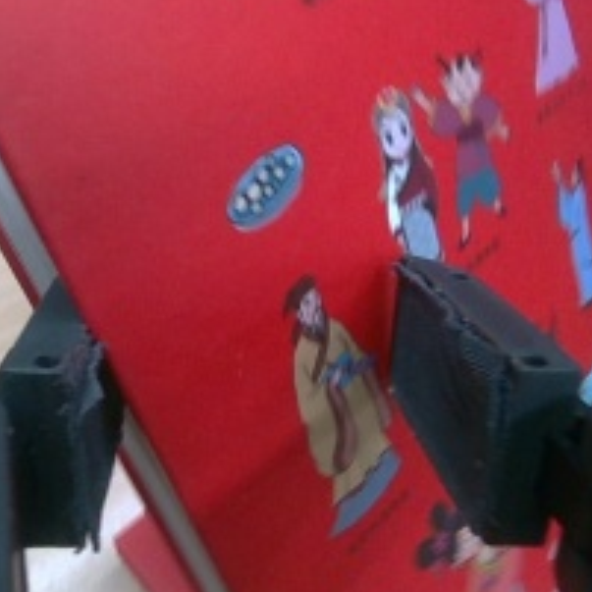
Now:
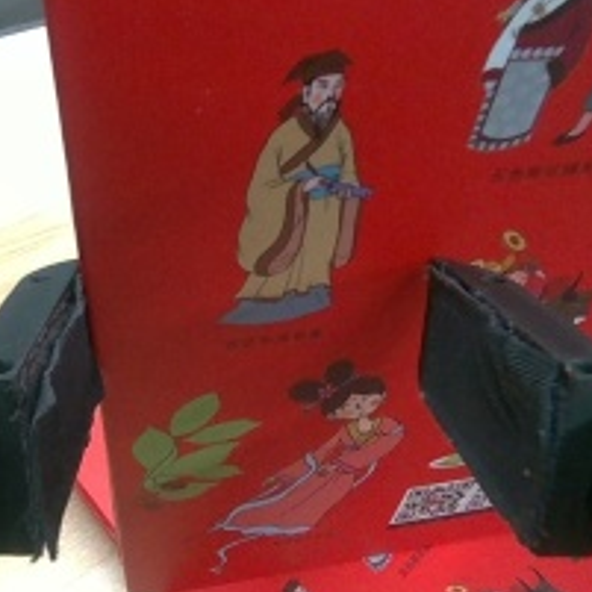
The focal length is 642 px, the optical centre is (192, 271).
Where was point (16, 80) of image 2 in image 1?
hidden
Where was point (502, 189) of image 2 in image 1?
out of view
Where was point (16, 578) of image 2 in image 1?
out of view
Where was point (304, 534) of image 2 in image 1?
out of view
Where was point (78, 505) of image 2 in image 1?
out of view
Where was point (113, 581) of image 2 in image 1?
out of view
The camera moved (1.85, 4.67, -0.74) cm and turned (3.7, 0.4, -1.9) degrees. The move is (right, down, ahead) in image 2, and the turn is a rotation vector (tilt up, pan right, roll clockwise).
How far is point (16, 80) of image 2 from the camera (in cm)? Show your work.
In image 1: hidden, so can't triangulate
Depth ≈ 40.6 cm
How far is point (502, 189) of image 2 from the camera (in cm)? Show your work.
In image 1: out of view, so can't triangulate
Depth ≈ 9.2 cm
